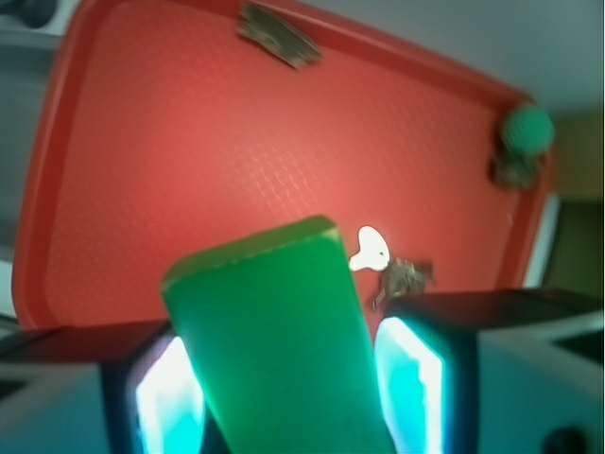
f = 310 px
Q: Please compute the straight-line distance between the surface at (x=134, y=170) and the surface at (x=122, y=306).
A: around 10.5 cm
Q: In this photo, does the surface at (x=168, y=197) lie less than 40 cm from the point the shot was taken from? Return a boolean.
A: true
Q: What's the distance to the surface at (x=45, y=71) from the camera position?
A: around 21.7 cm
Q: What depth would a depth sensor at the camera report for the surface at (x=426, y=89)?
A: around 25.4 cm
Q: What's the straight distance from the surface at (x=45, y=71) over to the surface at (x=426, y=89)?
A: around 30.3 cm
Q: Distance, the surface at (x=106, y=310) to the surface at (x=133, y=288)?
A: around 2.9 cm
Q: Please report the distance between the lens and the surface at (x=134, y=170).
A: around 23.0 cm
